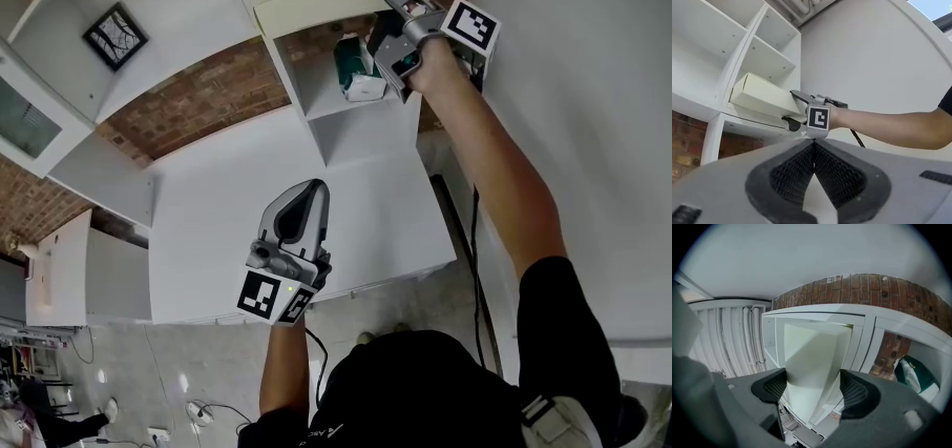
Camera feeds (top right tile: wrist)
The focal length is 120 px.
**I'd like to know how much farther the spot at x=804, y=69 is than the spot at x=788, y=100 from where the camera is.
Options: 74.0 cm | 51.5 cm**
74.0 cm

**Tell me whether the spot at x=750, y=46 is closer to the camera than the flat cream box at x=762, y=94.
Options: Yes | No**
No

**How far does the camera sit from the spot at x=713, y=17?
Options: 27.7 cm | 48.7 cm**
27.7 cm

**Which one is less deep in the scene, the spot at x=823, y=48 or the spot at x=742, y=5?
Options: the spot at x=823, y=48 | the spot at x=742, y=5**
the spot at x=742, y=5

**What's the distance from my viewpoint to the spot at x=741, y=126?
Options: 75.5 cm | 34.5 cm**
34.5 cm

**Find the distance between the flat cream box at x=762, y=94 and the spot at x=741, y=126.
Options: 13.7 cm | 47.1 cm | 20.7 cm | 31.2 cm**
13.7 cm

